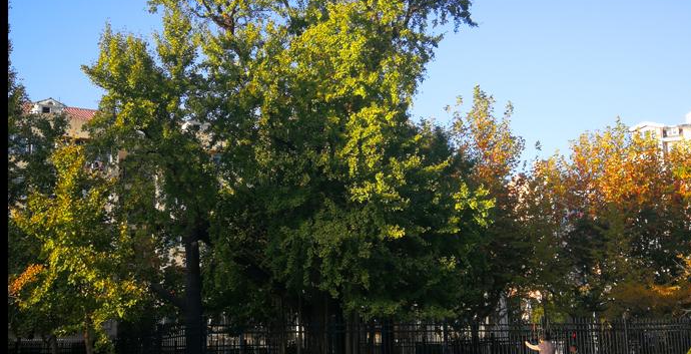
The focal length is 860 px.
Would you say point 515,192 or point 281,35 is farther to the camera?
point 515,192

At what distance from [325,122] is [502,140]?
13.3 m

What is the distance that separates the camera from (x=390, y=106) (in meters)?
26.8

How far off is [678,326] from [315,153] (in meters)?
13.2

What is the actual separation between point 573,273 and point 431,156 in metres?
11.7

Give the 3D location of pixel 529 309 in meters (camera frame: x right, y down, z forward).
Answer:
(9.50, 6.83, 44.25)

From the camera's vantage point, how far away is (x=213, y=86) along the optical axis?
27481 mm

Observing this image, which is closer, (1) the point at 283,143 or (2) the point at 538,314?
(1) the point at 283,143

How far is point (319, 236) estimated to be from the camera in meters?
24.6

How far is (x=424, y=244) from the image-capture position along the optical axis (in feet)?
86.9

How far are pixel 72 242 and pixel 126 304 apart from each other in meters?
1.70

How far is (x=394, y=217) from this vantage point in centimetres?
2560

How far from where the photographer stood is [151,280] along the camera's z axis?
92.5 feet

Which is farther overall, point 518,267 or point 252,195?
point 518,267

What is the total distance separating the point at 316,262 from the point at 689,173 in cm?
1307

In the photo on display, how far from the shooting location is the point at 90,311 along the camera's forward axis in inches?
707

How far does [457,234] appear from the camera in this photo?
2800cm

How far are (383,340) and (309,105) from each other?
771cm

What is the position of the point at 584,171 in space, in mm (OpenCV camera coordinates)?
(10949, -230, 39331)

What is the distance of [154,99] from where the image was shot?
2616cm

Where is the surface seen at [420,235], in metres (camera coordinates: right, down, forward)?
(2.39, 1.86, 27.53)
